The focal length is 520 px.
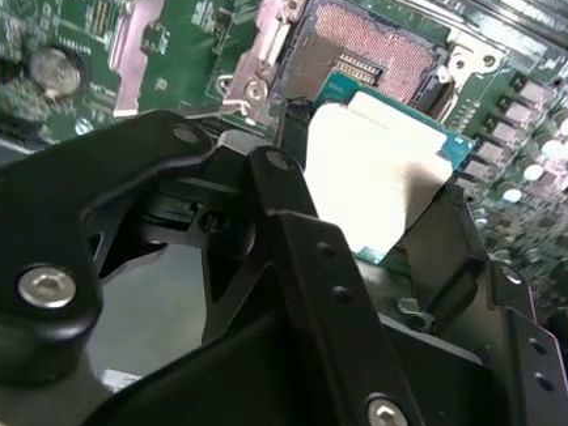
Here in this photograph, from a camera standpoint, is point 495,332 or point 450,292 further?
point 450,292

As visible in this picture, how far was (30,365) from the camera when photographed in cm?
6.4

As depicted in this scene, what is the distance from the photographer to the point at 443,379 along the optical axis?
8.5 cm

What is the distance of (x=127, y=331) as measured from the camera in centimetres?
19.2

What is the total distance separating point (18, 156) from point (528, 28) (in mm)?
223

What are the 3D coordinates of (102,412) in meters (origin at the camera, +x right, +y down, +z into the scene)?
(-0.021, 0.023, 0.063)

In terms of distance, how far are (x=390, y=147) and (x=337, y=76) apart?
2.5 centimetres

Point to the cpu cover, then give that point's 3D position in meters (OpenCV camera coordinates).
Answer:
(151,13), at (-0.039, -0.059, 0.155)

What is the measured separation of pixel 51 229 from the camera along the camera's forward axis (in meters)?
0.074

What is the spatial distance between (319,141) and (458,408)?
83 mm

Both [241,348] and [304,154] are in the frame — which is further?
[304,154]

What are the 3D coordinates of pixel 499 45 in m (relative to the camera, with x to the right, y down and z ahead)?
(0.086, -0.067, 0.199)

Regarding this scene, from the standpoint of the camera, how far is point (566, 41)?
0.194m

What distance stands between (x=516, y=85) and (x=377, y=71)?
0.059 metres

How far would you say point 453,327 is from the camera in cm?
11.9

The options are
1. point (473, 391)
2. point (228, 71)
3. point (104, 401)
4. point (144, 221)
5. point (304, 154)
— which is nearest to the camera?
point (104, 401)

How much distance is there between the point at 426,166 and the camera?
0.147m

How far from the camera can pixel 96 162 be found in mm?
90
